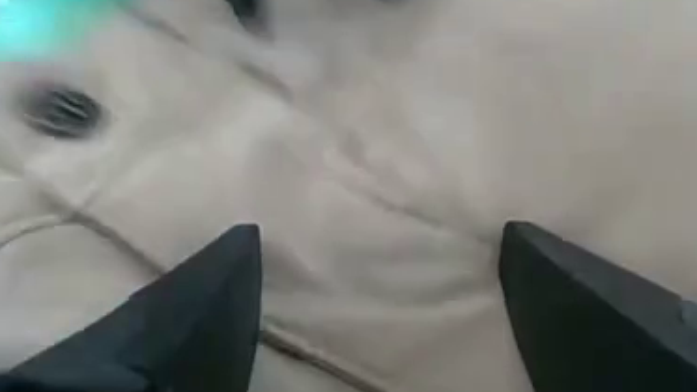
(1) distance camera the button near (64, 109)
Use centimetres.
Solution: 15.0 centimeters
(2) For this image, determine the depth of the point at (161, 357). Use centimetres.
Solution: 6.1 centimeters
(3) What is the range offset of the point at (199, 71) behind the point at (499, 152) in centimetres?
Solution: 2.5 centimeters
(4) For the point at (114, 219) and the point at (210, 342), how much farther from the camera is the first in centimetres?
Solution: 5.8 centimeters
